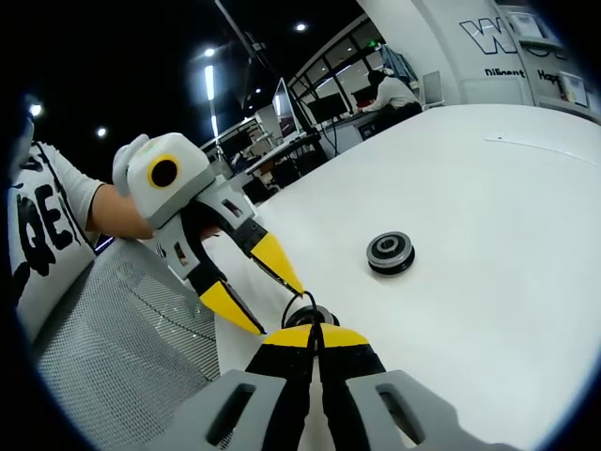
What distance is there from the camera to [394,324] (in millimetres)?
121

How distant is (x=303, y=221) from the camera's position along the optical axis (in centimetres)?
33.3

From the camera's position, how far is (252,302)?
220 millimetres

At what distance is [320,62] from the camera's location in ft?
8.935

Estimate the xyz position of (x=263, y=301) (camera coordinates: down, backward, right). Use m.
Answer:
(0.078, -0.212, -0.052)

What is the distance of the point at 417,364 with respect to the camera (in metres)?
0.089

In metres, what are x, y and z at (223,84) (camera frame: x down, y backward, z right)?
(-2.539, -2.492, -1.484)

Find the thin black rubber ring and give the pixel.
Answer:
(300, 304)

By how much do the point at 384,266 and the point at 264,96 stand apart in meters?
4.783

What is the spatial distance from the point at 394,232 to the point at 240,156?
3.273m

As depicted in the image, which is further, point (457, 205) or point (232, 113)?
point (232, 113)

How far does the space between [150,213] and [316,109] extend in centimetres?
236.5

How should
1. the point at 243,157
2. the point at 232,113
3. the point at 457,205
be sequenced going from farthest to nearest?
the point at 232,113 > the point at 243,157 > the point at 457,205

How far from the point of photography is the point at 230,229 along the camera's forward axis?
0.145 meters

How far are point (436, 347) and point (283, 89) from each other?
0.806m

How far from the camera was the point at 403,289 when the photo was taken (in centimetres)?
14.0

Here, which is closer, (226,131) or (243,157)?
(243,157)

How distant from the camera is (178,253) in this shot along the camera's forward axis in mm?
134
